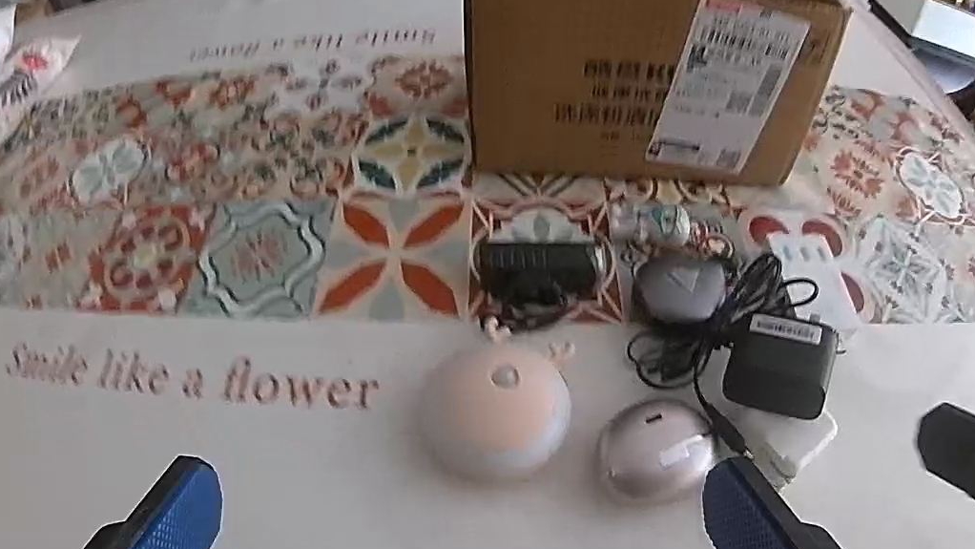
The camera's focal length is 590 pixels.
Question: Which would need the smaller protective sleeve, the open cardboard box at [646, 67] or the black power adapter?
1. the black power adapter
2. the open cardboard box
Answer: 1

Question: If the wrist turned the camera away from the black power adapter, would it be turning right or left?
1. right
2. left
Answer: 2

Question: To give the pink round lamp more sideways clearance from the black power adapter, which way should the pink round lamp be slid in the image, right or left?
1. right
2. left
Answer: 2

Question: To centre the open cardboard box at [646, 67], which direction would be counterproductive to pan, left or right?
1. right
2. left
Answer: 2

